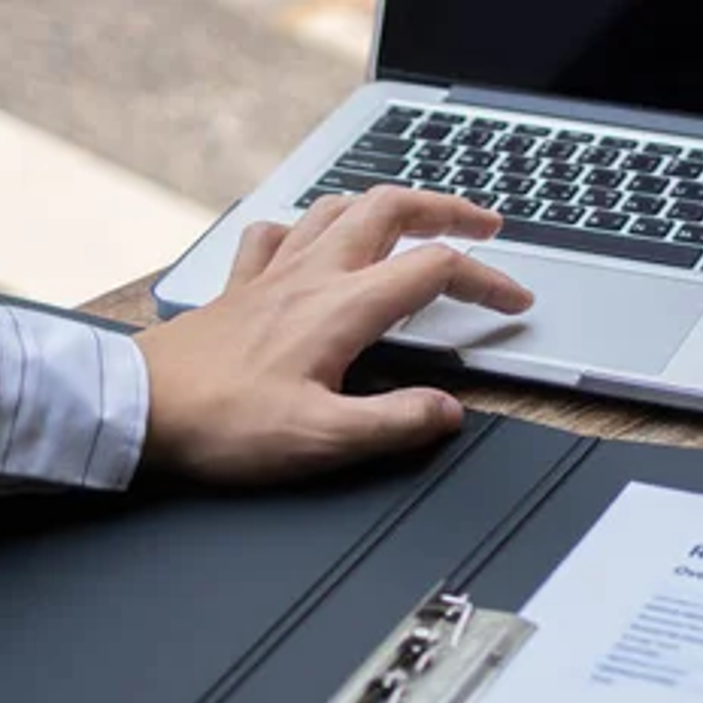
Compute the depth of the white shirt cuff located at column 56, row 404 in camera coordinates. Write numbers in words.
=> One hundred twenty-seven centimetres.
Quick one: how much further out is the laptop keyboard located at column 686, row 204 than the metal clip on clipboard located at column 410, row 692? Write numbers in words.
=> Twenty-eight centimetres.
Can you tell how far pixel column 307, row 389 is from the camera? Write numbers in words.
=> One hundred thirty centimetres.
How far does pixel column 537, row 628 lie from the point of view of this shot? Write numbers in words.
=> One hundred twenty centimetres.
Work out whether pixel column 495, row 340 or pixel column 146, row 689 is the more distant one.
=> Pixel column 495, row 340.
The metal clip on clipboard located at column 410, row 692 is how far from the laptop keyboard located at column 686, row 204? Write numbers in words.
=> Thirty-six centimetres.
